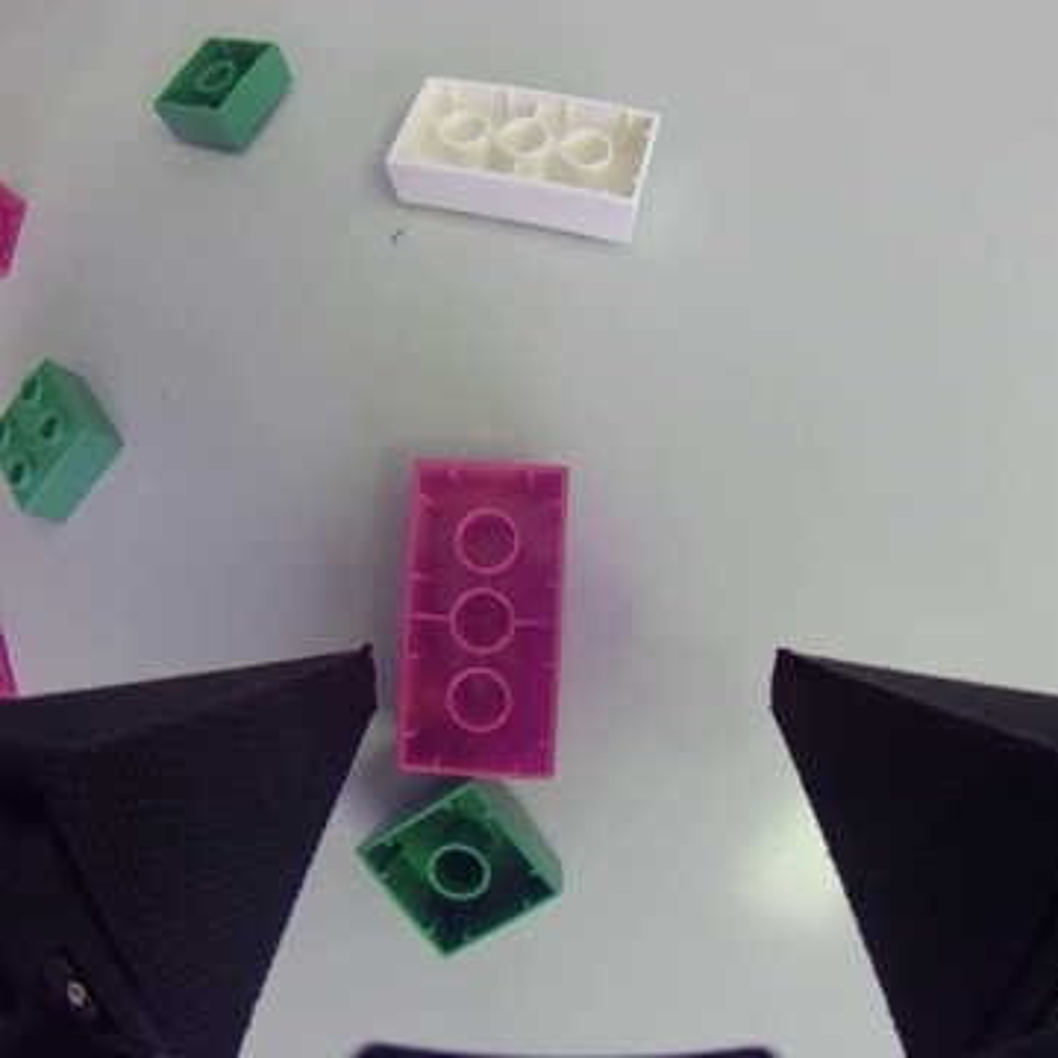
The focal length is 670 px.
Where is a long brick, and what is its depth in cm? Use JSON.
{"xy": [483, 612], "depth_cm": 13.1}
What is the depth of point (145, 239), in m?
0.165
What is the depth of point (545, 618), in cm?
13.1
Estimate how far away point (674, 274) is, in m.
0.167
